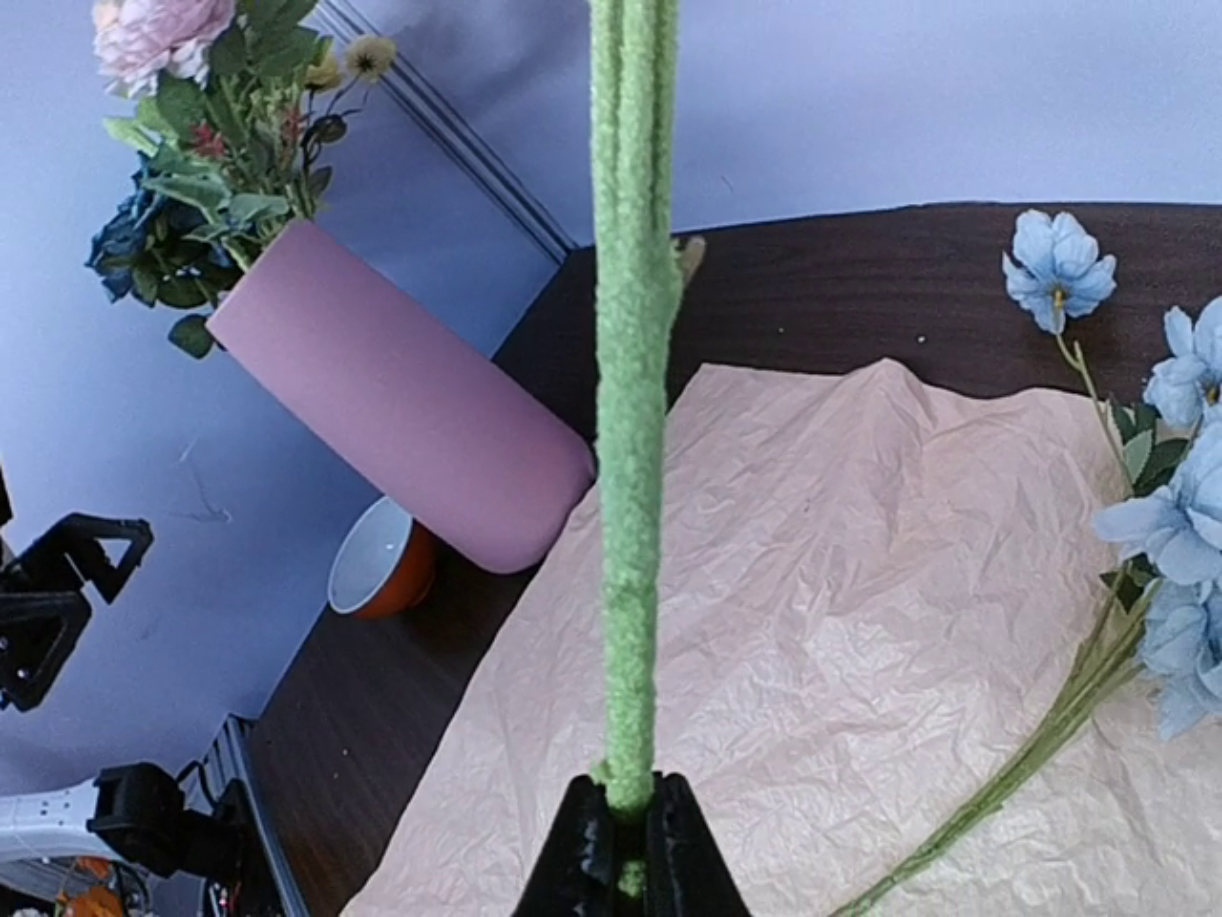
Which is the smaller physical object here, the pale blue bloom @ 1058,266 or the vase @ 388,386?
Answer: The pale blue bloom
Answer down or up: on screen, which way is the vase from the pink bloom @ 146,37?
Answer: Down
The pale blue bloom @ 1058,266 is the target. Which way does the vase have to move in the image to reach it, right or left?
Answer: Right
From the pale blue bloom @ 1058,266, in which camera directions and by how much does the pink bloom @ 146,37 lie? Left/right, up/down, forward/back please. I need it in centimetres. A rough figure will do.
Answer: Left by 44 cm, up by 10 cm, back by 6 cm
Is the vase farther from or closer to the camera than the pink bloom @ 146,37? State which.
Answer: Farther
